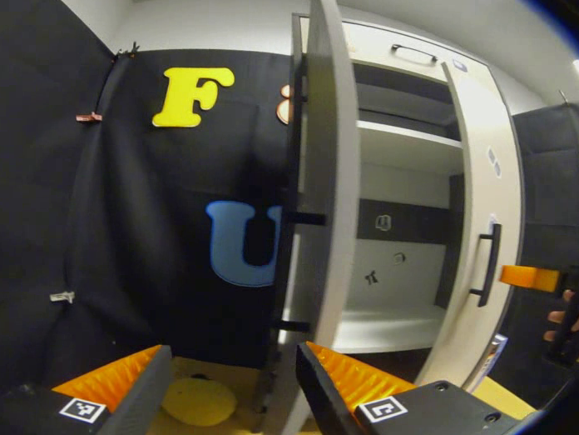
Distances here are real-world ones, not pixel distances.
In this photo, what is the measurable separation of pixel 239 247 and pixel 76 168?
662 millimetres

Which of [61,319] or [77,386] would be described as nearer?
[77,386]

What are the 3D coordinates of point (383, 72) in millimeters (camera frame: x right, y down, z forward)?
(222, -351, 476)

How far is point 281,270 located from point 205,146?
65.5 cm

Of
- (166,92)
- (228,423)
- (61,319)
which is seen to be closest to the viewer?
(228,423)

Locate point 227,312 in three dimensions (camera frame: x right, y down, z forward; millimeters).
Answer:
(-207, 382, 862)

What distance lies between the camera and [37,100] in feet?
1.408

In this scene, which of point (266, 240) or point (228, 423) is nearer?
point (228, 423)

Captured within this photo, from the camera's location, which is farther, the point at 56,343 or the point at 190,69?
the point at 190,69

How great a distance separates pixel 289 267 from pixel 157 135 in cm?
75.4

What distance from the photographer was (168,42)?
850 millimetres

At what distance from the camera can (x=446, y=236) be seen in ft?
2.386

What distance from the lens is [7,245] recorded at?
385mm

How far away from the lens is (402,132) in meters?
0.468

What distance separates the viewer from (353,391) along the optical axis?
88 millimetres

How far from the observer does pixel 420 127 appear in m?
0.718

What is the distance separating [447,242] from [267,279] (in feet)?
2.024

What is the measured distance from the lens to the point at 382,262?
2.323ft

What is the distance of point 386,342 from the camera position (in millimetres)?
435

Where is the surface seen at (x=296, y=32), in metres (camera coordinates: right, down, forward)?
(0.042, -0.442, 0.437)

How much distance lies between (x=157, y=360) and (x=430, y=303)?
2.724 feet

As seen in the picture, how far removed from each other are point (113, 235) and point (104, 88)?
0.675 meters

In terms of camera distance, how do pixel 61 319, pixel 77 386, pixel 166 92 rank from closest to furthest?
pixel 77 386 < pixel 61 319 < pixel 166 92
